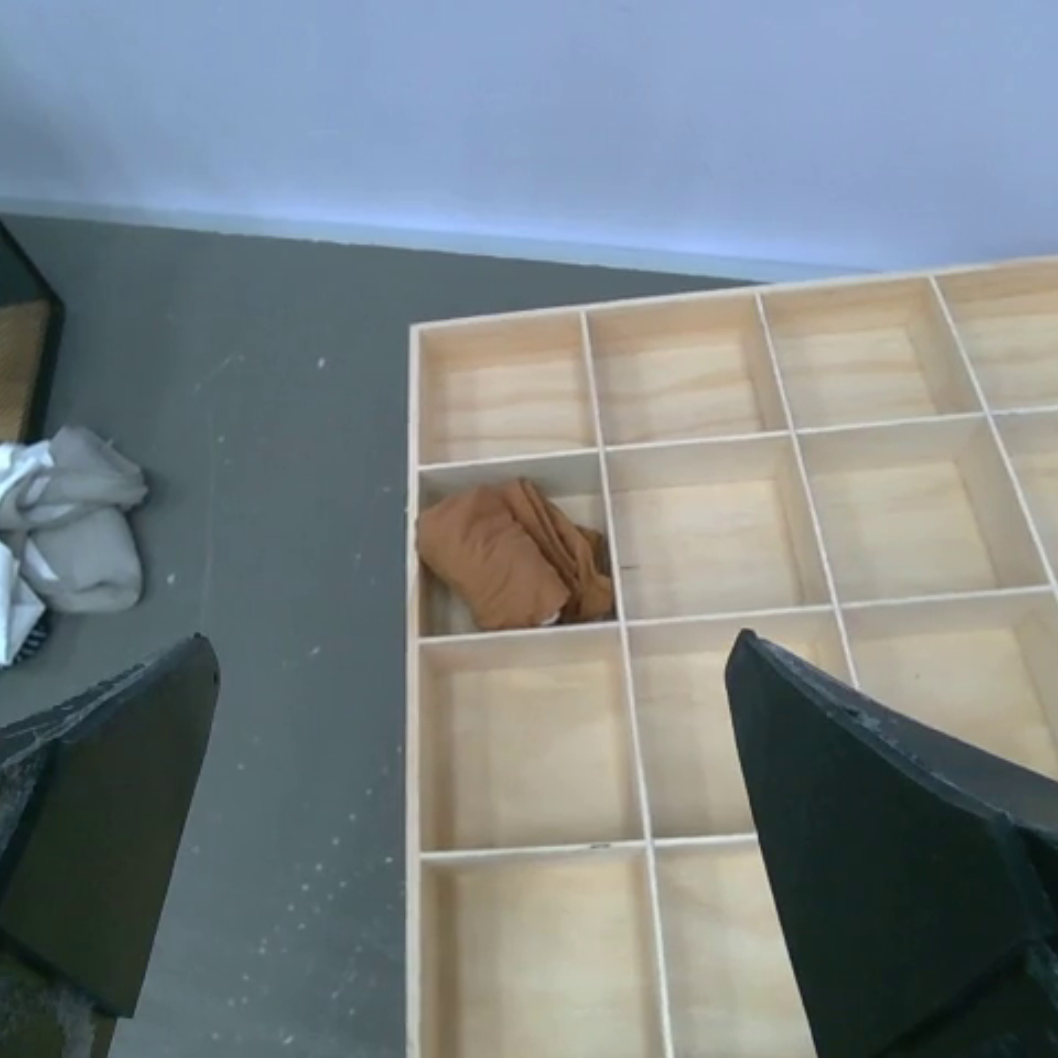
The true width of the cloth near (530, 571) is 9.7 cm.
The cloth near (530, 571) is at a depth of 45.7 cm.
